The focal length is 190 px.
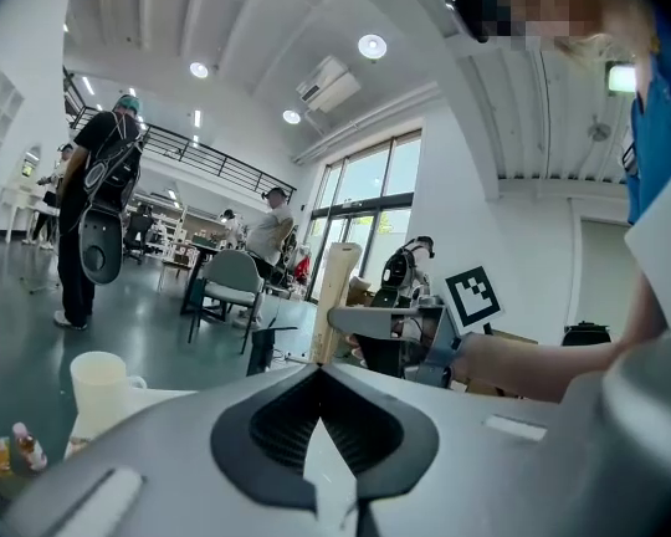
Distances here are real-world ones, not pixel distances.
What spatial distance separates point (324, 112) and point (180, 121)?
18.470 feet

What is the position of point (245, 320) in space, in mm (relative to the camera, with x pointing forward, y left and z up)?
(2075, 1090, -633)

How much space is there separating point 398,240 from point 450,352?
3610 millimetres

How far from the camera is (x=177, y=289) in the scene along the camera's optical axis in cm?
224.6

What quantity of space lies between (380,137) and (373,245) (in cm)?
285.9

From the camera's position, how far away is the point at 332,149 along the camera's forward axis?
5.294m

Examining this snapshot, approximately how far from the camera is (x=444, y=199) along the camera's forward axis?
105.45 inches

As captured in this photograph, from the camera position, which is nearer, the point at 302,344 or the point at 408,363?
the point at 408,363

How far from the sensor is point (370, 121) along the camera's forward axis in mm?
3983

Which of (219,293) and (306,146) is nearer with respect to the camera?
(219,293)

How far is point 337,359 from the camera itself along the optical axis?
1868 mm

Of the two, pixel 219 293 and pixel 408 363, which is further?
pixel 219 293

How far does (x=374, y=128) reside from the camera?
4.124 meters

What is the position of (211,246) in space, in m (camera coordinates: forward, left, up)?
(1.653, 1.244, 0.227)

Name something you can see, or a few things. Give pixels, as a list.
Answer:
- cup (102,388)

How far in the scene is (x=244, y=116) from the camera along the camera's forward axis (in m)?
4.862

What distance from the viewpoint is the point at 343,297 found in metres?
0.218

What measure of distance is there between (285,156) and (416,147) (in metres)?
4.668
